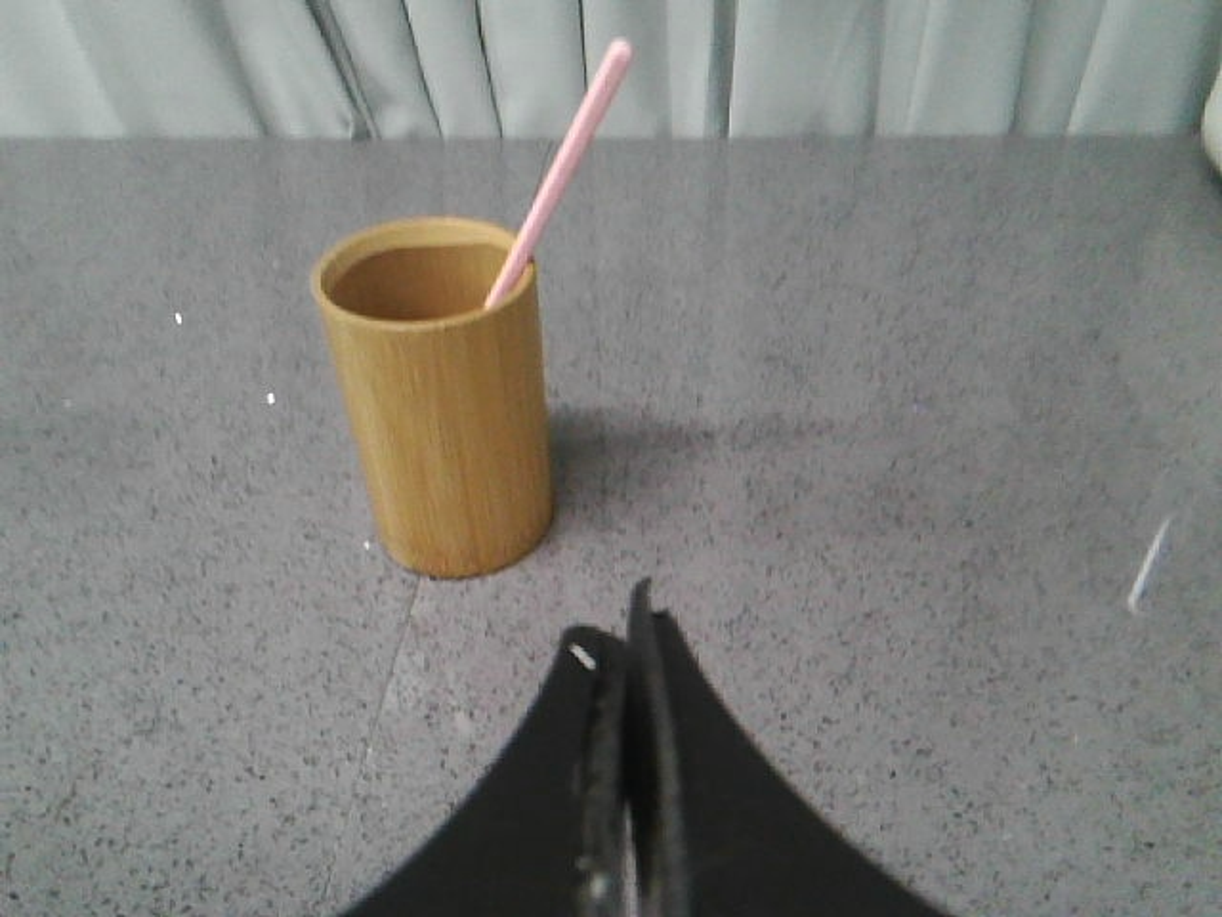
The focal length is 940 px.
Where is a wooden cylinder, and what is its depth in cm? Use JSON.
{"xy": [440, 371], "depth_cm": 32.9}
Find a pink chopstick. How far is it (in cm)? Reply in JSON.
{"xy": [617, 58], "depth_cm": 29.6}
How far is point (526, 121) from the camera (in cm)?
74.3
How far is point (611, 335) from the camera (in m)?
0.538
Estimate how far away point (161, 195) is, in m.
0.693
